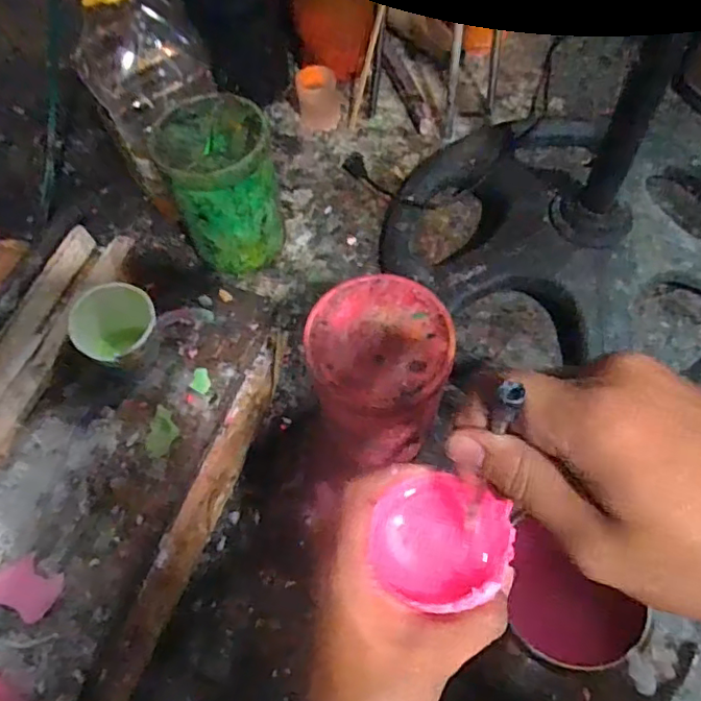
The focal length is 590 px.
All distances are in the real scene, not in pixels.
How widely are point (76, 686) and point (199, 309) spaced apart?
418 millimetres

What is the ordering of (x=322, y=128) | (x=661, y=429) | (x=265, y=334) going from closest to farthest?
(x=661, y=429) → (x=265, y=334) → (x=322, y=128)

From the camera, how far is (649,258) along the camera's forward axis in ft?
2.282

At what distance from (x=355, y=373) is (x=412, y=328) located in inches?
2.68

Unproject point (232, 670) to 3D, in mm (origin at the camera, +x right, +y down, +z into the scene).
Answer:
(-117, 315, 584)

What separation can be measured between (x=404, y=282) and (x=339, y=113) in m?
0.491

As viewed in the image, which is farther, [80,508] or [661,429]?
[80,508]

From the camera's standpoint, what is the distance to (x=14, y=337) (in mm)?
717

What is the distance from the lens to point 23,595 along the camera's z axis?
1.946 feet

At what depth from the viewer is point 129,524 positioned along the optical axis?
2.054ft

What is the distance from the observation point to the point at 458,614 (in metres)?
0.301

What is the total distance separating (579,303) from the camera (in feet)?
2.223

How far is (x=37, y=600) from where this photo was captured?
59.0 cm

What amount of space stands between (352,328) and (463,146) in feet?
1.473

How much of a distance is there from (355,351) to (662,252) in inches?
16.50

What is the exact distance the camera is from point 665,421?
7.73 inches

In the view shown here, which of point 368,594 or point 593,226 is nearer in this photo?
point 368,594

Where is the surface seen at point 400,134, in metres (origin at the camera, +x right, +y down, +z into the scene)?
(0.076, -0.334, 0.915)

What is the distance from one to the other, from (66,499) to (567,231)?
643mm

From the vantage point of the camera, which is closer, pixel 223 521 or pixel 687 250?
pixel 223 521

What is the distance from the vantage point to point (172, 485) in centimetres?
64.8

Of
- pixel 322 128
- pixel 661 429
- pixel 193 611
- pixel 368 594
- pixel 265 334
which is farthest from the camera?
pixel 322 128

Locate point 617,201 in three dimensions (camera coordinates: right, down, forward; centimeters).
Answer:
(31.0, -17.3, 68.9)
